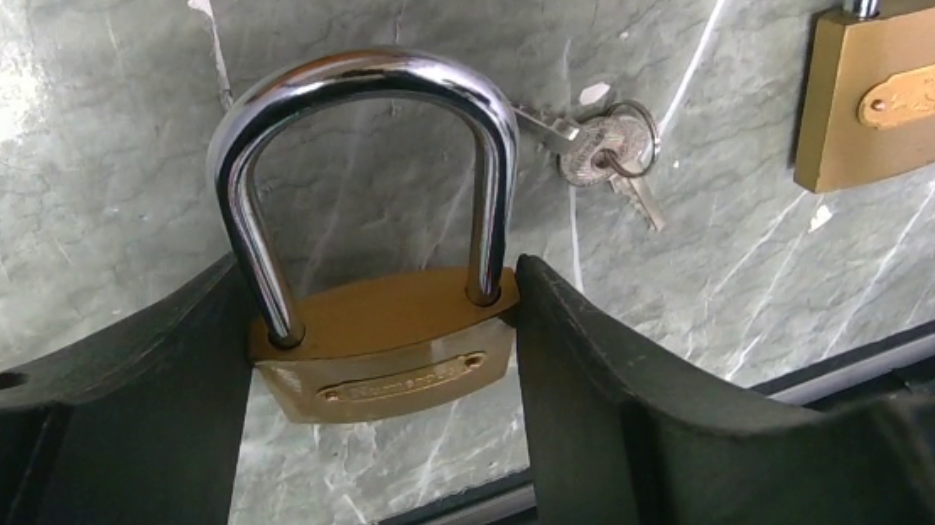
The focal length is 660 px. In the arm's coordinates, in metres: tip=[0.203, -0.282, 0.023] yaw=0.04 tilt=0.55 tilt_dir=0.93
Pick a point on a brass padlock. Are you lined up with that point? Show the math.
Brass padlock: at (389, 353)
Where the gripper would land: (393, 266)
Gap right in the picture ≈ -0.011 m
Gap up in the picture ≈ 0.001 m
Picture right, in the arm's axes = (cos(yaw), sin(yaw)) = (cos(0.04), sin(0.04)) = (0.999, 0.040)
Picture up, in the arm's axes = (-sin(yaw), cos(yaw)) = (-0.040, 0.999)
Move = gap right × picture right + gap up × picture up = -0.011 × (0.999, 0.040) + 0.001 × (-0.040, 0.999) = (-0.011, 0.001) m
Target = tip + move = (0.203, -0.282) + (-0.011, 0.001) = (0.192, -0.281) m
Length of the move = √((-0.011)² + 0.001²) = 0.011 m
Lined up (within 0.02 m)? 0.011 < 0.02, so yes
